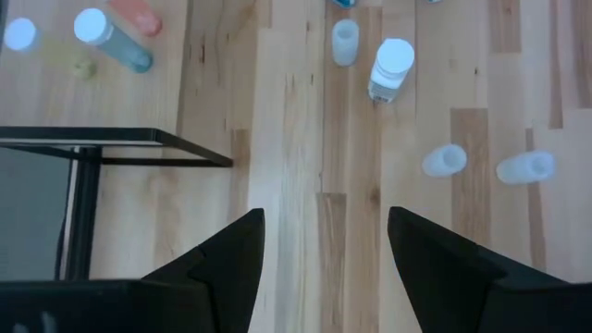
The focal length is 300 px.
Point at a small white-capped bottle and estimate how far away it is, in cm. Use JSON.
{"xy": [395, 55], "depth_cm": 32.1}
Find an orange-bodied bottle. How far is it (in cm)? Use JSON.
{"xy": [142, 22], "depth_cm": 27.3}
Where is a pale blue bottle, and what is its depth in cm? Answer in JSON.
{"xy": [97, 31], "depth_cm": 22.4}
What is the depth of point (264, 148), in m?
0.41
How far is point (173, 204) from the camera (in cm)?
42.0
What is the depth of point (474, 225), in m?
0.37
